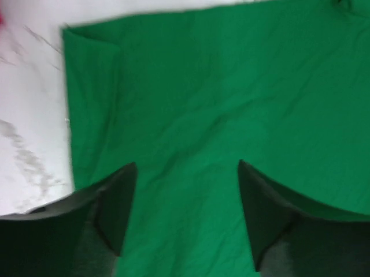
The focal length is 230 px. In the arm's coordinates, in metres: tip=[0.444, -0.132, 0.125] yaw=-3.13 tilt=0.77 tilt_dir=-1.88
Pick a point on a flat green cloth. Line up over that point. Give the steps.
Flat green cloth: pixel (219, 98)
Where the gripper would land: (158, 142)
Gap right in the image ≈ 0.071 m
Gap up in the image ≈ 0.047 m
Image right, in the arm's axes = (cos(yaw), sin(yaw)) = (cos(-3.13), sin(-3.13)) = (-1.000, -0.012)
Image up, in the arm's axes = (-sin(yaw), cos(yaw)) = (0.012, -1.000)
Move = gap right × image right + gap up × image up = 0.071 × (-1.000, -0.012) + 0.047 × (0.012, -1.000) = (-0.070, -0.048) m
New position = tip + move = (0.444, -0.132) + (-0.070, -0.048) = (0.374, -0.180) m
Length of the move = √((-0.070)² + (-0.048)²) = 0.085 m
Lined up to begin with (within 0.02 m)? 0.085 ≥ 0.02, so no
